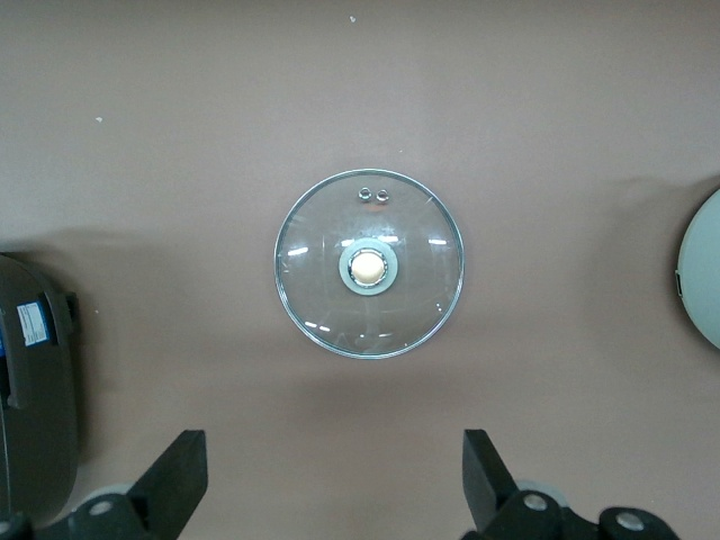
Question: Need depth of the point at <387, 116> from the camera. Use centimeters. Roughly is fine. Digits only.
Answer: 54

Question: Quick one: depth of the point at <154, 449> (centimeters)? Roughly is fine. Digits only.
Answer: 58

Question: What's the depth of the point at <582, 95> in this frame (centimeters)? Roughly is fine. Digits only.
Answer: 53

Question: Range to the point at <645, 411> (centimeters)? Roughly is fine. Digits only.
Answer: 56

